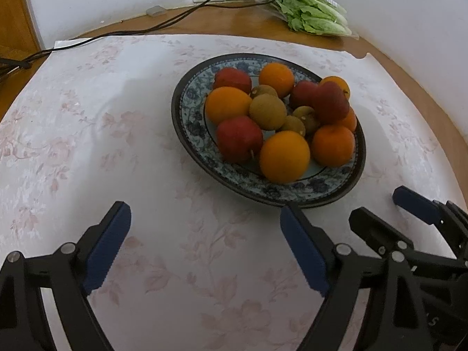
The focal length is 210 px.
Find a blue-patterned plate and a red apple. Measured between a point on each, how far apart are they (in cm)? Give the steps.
Blue-patterned plate: pixel (322, 185), depth ~ 13.6 cm
Red apple: pixel (239, 135), depth ~ 13.2 cm
Offset across the image ~ 7.3 cm
Depth offset = 13.6 - 13.2 = 0.4 cm
Distance = sqrt(offset across the image**2 + depth offset**2) = sqrt(7.3**2 + 0.4**2) = 7.3 cm
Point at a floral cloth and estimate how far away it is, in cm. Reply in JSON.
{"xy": [204, 280], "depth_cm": 10.6}
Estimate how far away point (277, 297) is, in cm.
9.9
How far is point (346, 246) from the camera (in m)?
0.07
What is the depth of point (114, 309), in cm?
8.8
